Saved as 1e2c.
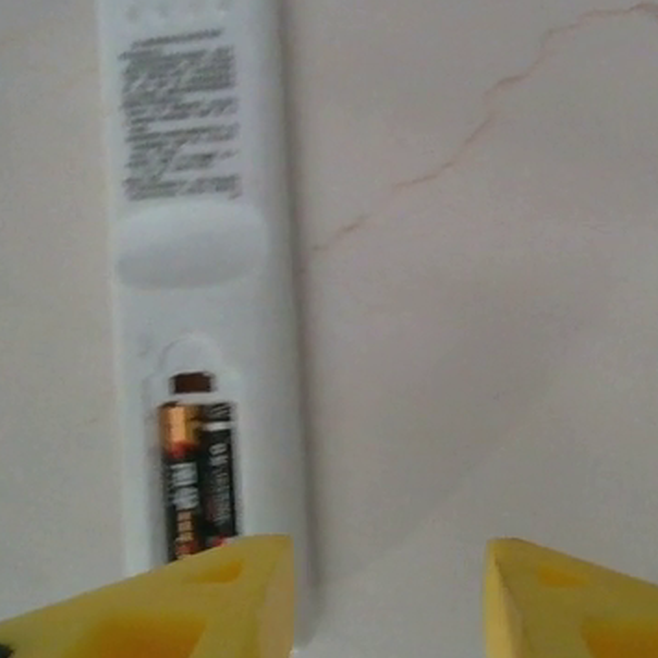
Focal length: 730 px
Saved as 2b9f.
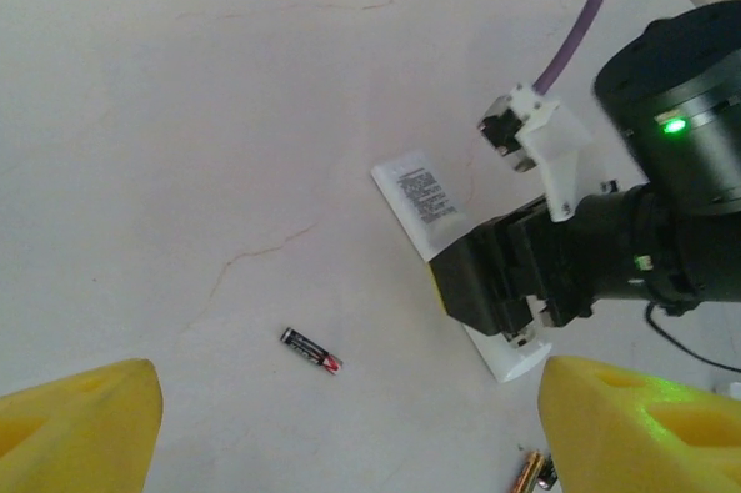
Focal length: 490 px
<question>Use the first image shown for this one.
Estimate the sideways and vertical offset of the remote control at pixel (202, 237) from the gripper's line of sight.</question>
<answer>1.9 inches to the left and 0.2 inches up in the tool frame.</answer>
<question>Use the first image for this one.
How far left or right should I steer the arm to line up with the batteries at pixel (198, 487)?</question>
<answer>Around 1.9 inches to the left.</answer>
